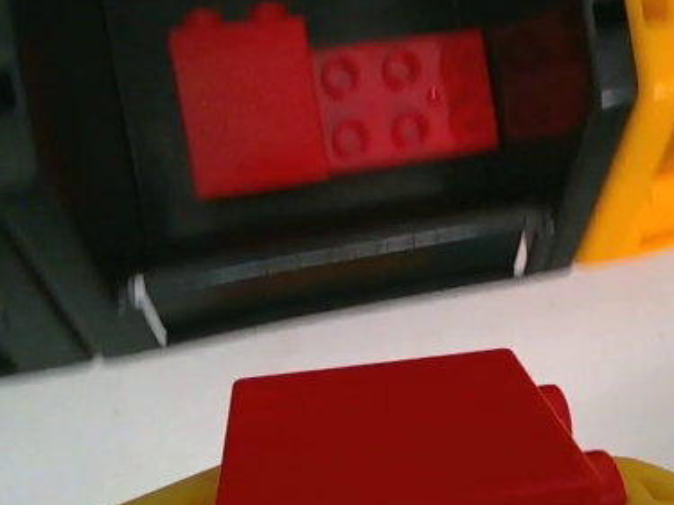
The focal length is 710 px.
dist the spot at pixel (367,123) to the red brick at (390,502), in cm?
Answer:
around 12.9cm
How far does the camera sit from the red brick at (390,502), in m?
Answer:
around 0.069m
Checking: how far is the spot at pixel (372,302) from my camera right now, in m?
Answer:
around 0.179m
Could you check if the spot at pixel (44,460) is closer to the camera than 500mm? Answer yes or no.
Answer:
yes
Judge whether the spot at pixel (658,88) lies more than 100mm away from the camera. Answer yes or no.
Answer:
yes
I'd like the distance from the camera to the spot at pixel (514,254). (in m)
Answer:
around 0.174m
